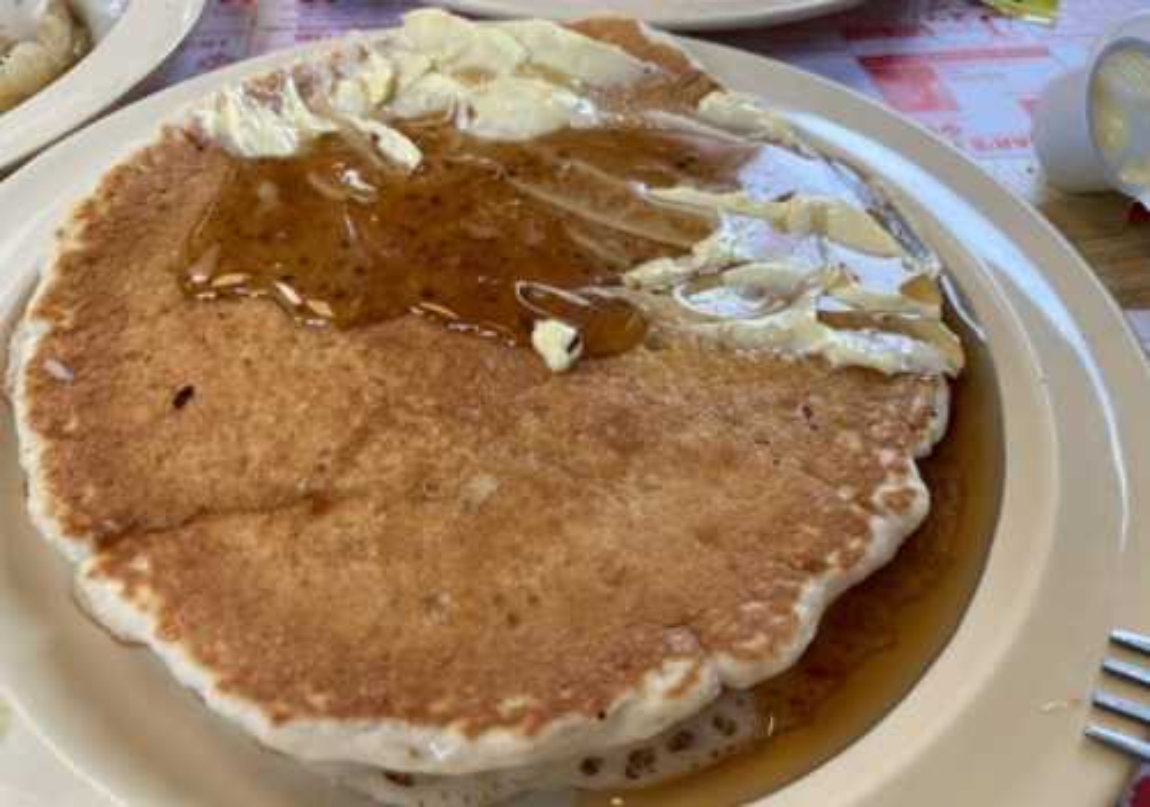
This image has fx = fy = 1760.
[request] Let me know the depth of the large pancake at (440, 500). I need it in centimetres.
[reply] 38.2 cm.
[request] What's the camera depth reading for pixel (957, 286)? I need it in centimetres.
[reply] 44.0 cm.
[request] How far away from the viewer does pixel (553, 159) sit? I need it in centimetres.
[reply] 46.1 cm.
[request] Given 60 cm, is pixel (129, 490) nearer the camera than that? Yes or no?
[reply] Yes.
